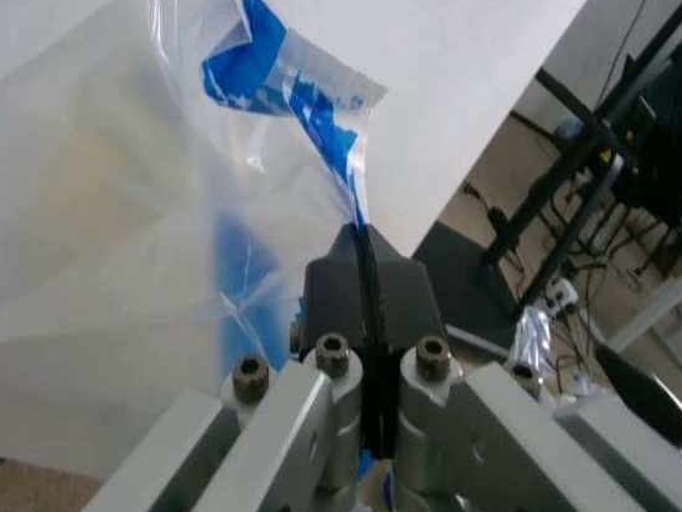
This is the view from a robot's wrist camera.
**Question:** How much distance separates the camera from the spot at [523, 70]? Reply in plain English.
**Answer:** Approximately 57.9 centimeters.

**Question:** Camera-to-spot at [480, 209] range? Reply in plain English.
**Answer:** 207.6 centimeters.

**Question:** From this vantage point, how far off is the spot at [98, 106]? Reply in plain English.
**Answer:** Roughly 31.3 centimeters from the viewpoint.

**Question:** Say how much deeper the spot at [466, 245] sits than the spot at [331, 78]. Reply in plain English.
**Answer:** By about 137.7 centimeters.

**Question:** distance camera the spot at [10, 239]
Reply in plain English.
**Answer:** That's 34.0 centimeters.

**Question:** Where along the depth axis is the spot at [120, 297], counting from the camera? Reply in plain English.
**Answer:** That's 44.7 centimeters.

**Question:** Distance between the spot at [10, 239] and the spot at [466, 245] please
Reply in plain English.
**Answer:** That's roughly 141.0 centimeters.

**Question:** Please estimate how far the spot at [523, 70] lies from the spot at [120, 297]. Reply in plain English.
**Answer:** Straight line: 57.5 centimeters.

